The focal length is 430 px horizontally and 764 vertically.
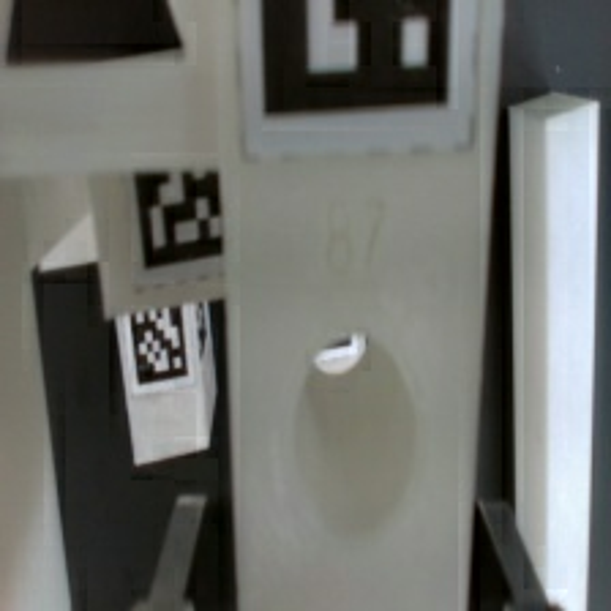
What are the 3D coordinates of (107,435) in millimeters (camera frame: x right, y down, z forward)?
(-99, 37, 213)

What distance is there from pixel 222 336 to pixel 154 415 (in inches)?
1.56

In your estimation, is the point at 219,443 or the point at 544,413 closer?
the point at 544,413

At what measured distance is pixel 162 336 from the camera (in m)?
0.173

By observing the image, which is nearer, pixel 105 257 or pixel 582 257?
pixel 105 257

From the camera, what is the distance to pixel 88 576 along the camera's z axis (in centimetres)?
22.6

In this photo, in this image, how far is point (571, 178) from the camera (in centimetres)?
16.8

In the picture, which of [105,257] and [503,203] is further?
[503,203]

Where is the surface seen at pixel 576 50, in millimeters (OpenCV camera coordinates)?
(118, -62, 190)

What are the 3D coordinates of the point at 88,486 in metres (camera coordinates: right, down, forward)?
(-0.111, 0.053, 0.217)

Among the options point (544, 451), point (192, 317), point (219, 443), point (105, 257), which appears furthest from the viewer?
point (219, 443)

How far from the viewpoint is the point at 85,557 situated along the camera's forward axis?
22.4 cm

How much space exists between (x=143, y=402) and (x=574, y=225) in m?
0.178

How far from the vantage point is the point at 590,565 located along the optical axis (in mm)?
242

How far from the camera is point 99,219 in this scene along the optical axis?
0.311 feet

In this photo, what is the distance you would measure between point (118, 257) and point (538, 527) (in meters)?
0.198

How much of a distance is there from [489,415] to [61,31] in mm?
221

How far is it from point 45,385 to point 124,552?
2.43 inches

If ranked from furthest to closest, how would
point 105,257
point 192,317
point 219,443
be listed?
point 219,443, point 192,317, point 105,257

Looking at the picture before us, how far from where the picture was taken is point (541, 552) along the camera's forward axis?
8.11 inches

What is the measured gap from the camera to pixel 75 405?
20.9 centimetres

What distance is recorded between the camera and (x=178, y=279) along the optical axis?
3.87 inches

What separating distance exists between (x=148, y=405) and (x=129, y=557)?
7.5 centimetres
